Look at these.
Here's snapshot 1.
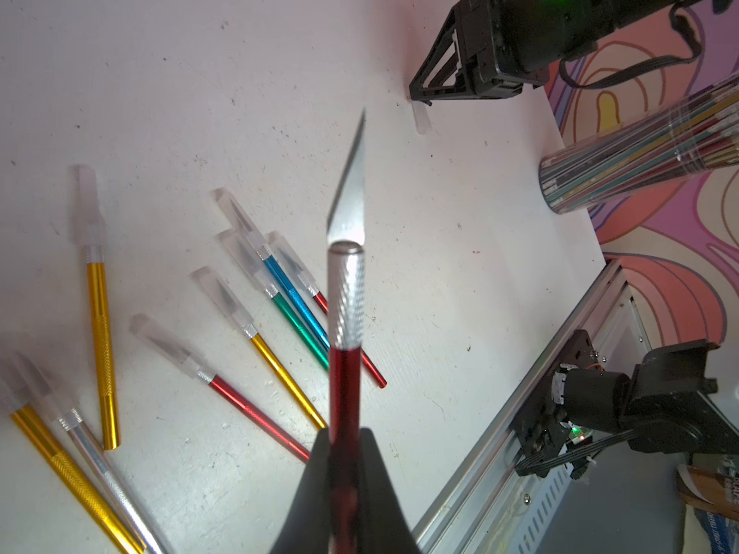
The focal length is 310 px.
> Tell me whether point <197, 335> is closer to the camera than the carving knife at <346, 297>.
no
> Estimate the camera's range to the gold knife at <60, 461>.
0.140 m
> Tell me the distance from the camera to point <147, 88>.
0.183 m
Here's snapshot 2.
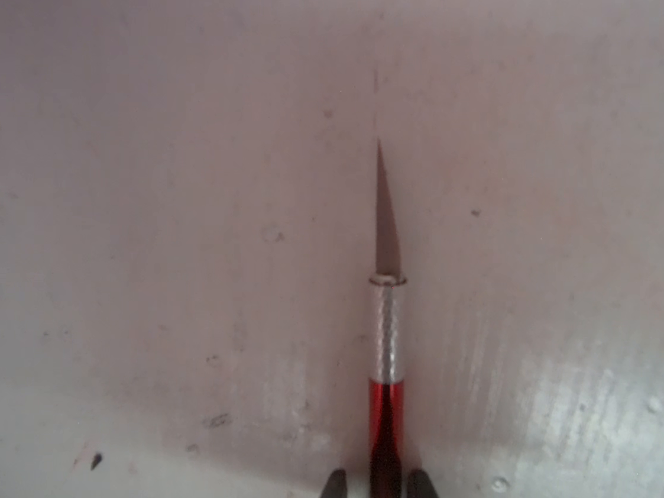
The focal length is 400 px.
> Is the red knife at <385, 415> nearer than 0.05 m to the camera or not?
no
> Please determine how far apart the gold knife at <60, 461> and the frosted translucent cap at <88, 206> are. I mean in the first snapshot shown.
0.122 m
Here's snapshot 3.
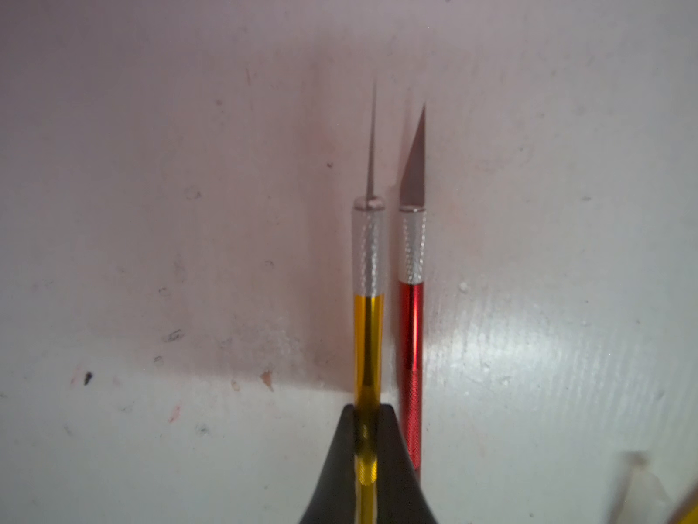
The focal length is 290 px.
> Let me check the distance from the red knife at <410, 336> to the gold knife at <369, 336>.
0.013 m
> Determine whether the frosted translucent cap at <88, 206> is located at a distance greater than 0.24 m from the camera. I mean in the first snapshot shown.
no
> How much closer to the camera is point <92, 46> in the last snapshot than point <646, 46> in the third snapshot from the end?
0.371 m
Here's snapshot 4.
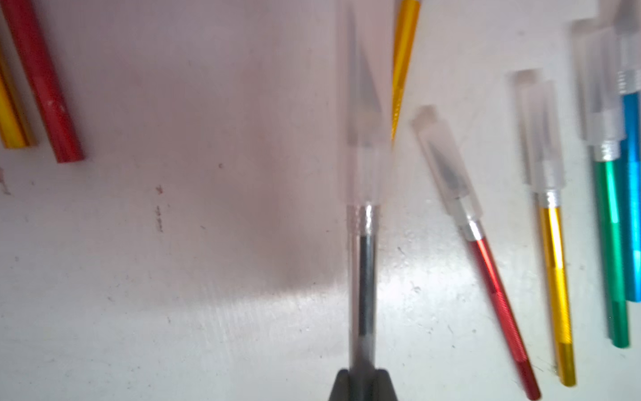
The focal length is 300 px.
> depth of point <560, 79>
0.113 m
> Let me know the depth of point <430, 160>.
0.120 m
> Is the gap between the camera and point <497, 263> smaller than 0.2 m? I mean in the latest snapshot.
yes
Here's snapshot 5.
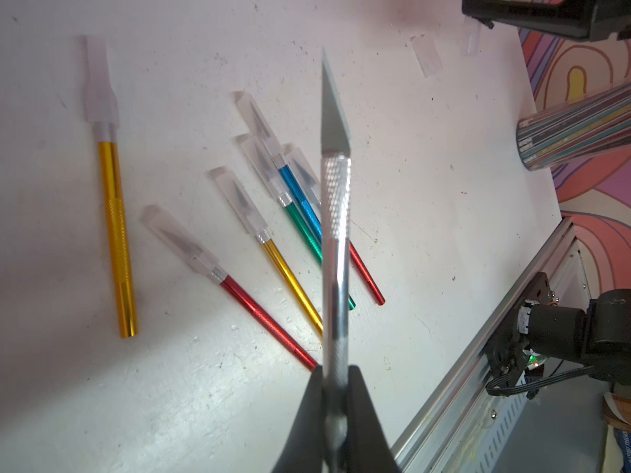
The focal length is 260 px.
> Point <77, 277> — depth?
0.136 m
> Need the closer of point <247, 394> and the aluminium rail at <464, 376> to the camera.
point <247, 394>
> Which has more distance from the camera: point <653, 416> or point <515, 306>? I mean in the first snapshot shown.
point <515, 306>
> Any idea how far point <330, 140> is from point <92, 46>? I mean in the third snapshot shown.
0.065 m
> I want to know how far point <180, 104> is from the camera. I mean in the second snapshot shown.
0.082 m
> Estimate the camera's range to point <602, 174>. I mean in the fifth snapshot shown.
0.438 m
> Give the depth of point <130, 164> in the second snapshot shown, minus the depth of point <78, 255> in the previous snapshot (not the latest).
-0.045 m
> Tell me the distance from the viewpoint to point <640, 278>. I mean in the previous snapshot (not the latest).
0.120 m
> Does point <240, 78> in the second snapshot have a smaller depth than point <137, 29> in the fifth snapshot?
yes
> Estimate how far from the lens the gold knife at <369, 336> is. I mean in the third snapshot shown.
0.093 m
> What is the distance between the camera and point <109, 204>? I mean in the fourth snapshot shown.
0.129 m
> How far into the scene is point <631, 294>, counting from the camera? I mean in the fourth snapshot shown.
0.123 m
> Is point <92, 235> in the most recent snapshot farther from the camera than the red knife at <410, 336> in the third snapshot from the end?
yes
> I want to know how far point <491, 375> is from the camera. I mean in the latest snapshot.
0.310 m
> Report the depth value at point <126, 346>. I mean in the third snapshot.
0.106 m
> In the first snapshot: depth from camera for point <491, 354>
0.348 m
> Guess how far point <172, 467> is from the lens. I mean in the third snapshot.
0.122 m
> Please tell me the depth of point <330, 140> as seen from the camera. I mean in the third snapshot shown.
0.080 m
